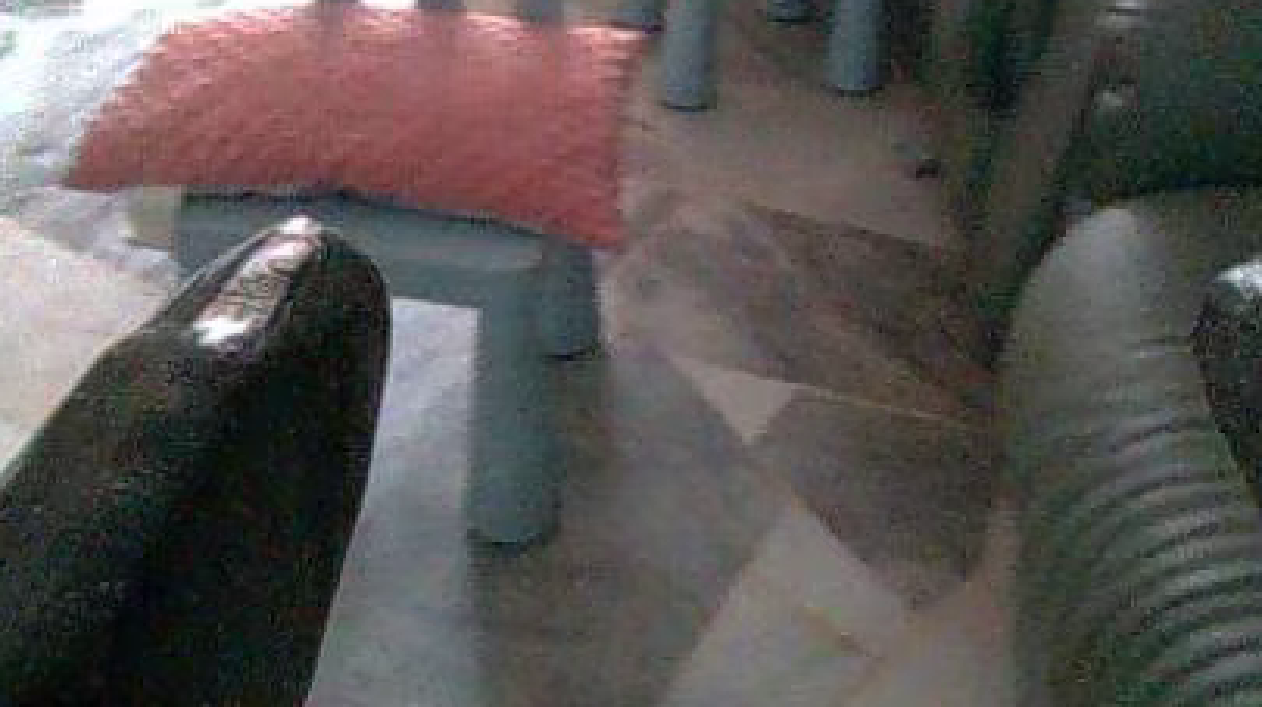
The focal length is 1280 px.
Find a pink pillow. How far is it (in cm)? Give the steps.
Location: (453, 113)
Edge pixels: (127, 84), (617, 138)
Span in pixels = √((617 − 127)² + (138 − 84)²) = 493 px
Real span ≈ 39.3 cm
Depth = focal length × real span ÷ span in pixels = 1280 × 39.3 ÷ 493 = 102.0 cm
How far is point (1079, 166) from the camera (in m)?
0.880
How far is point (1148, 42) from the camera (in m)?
0.829
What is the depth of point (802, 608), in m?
1.066
